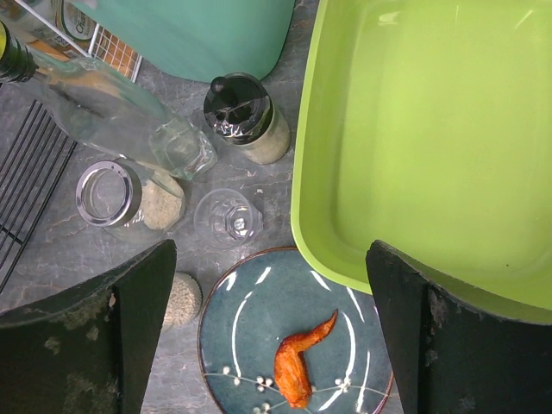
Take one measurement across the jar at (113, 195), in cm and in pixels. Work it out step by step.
True size ≈ 11.2 cm
Endpoints: (77, 183), (178, 219)
Size in the image = √((178 − 77)² + (219 − 183)²) = 107 px
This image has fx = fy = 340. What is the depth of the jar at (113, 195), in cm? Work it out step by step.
Distance = focal length × true size ÷ size in the image = 340 × 11.2 ÷ 107 = 35.6 cm
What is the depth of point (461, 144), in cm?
35.8
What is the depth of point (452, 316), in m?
0.08
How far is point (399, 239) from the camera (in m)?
0.36
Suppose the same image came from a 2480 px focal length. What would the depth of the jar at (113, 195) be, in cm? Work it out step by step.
Distance = focal length × true size ÷ size in the image = 2480 × 11.2 ÷ 107 = 259.6 cm
